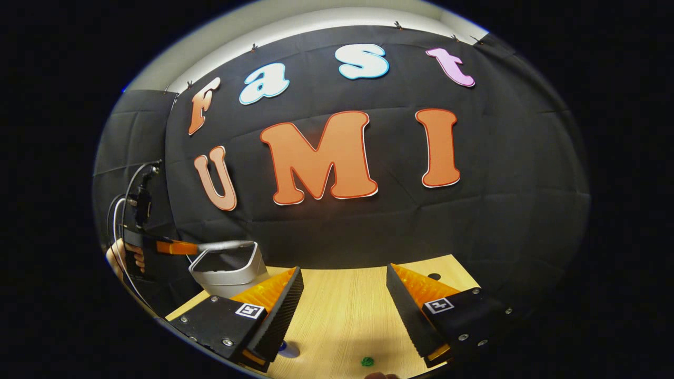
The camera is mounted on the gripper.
Is the separation between the spot at pixel (239,170) and the camera under 400 millimeters? Reply YES or NO. -> NO
How much larger is the depth of the spot at pixel (321,263) than that of the spot at pixel (363,158) in millimeters? -> 126
Give me the range from the camera to the spot at pixel (238,145). Use millimeters. -> 544
